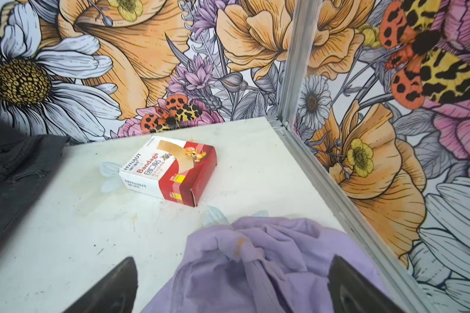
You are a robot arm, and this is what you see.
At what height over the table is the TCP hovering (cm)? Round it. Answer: 18 centimetres.
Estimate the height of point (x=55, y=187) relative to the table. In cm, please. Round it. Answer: 0 centimetres.
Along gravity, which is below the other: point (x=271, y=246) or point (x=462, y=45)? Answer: Point (x=271, y=246).
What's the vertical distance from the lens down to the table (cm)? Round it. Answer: 28 centimetres.
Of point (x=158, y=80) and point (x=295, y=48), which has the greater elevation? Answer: Point (x=295, y=48).
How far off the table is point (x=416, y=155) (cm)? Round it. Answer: 10 centimetres.
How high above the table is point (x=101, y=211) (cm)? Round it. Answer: 0 centimetres.
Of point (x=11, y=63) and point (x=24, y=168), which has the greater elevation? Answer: Point (x=11, y=63).
